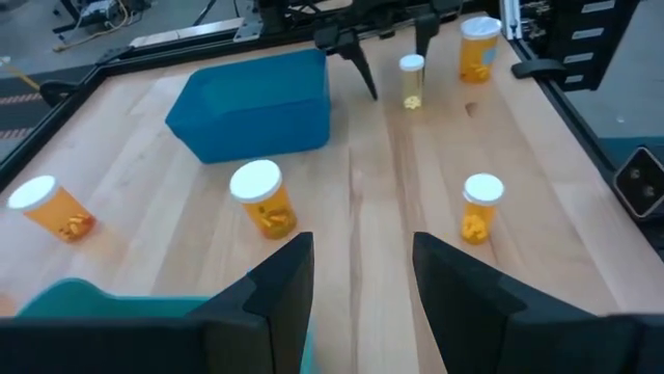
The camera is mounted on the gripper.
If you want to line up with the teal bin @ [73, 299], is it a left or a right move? Left.
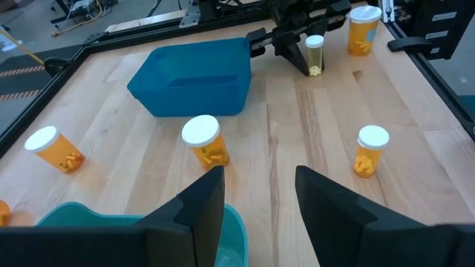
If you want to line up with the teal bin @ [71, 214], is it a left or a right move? Left.
